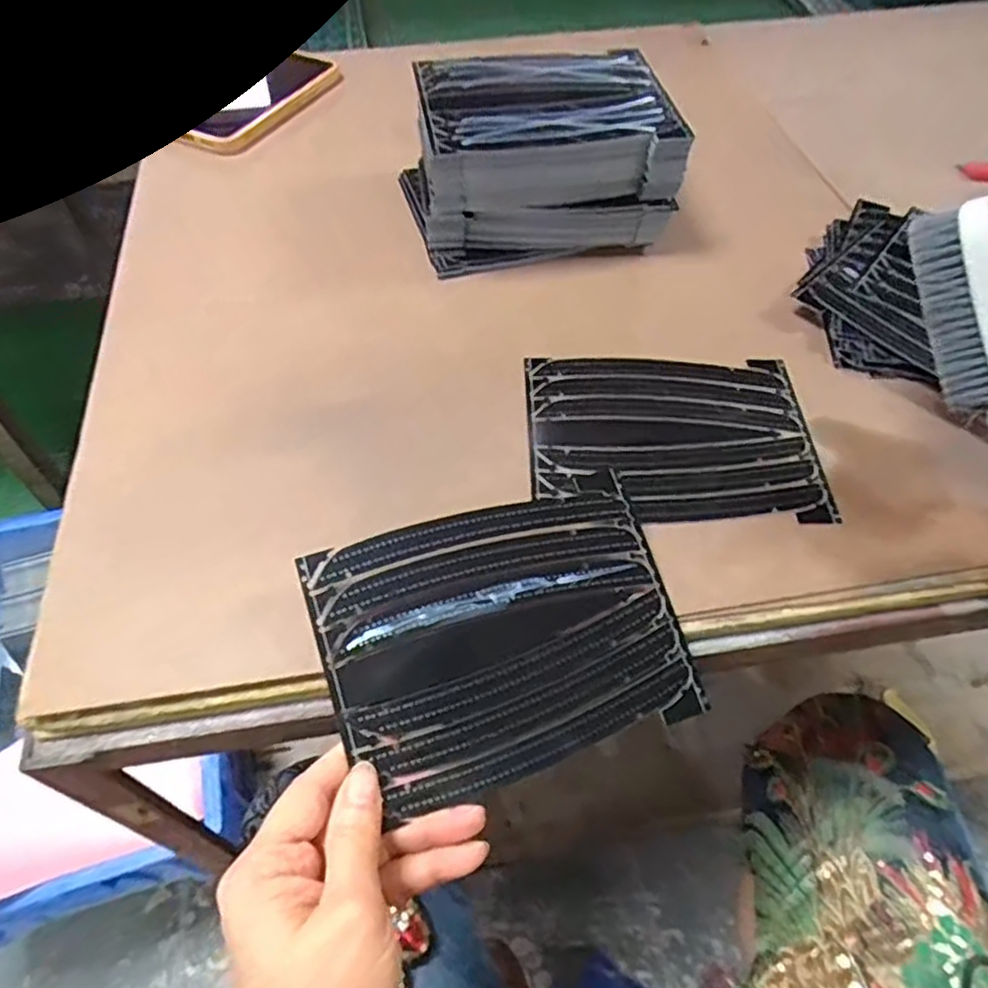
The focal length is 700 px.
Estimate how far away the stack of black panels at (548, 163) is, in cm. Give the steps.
Endpoints: (400, 174), (685, 174)
Actual span ~ 19.9 cm
Span in the image = 685 - 400 = 285 px
Distance = focal length * actual span / span in the image = 700 * 19.9 / 285 = 48.9 cm
